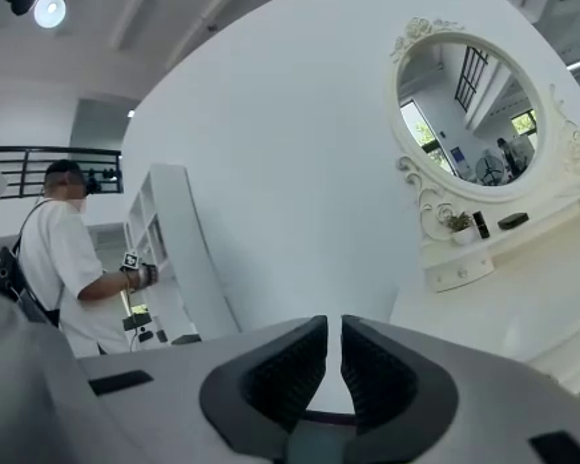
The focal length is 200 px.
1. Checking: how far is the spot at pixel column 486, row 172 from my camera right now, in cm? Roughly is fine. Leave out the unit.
43
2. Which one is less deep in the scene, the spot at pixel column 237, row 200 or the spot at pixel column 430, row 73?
spot at pixel column 430, row 73
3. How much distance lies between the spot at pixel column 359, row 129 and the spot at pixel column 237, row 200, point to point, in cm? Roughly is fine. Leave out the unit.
69
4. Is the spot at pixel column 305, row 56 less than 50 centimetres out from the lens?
nope
